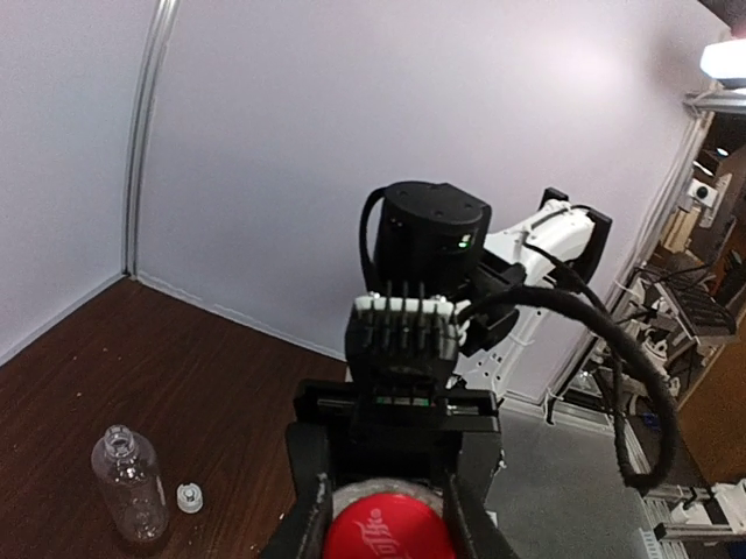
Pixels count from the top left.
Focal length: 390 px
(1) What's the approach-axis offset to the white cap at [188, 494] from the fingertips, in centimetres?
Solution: Still 18.9 cm.
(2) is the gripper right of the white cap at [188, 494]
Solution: Yes.
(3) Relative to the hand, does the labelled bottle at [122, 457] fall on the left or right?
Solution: From what I can see, left.
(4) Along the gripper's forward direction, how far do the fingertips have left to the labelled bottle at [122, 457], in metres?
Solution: 0.128 m from the fingertips.
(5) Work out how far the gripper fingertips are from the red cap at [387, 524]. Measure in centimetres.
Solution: Around 2.0 cm, I'd say.
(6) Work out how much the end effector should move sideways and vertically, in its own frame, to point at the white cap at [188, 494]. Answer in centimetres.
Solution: The sideways and vertical offset from the gripper's axis to the white cap at [188, 494] is 23.9 cm to the left and 29.9 cm down.
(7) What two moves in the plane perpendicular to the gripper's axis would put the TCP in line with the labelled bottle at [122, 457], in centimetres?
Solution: Move 23.9 cm to the left and 16.7 cm down.
